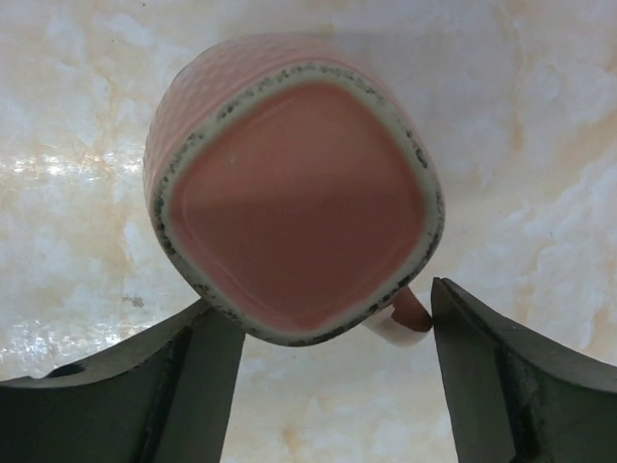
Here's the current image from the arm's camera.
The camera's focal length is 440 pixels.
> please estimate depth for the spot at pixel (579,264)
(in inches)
8.5 in.
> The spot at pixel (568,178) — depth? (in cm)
20.1 cm.
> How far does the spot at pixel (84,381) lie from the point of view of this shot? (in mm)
63 mm.
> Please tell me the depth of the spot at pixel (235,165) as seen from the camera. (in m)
0.077 m.
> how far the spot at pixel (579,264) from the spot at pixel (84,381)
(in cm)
23.1 cm.
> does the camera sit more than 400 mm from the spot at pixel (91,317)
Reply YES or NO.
NO.
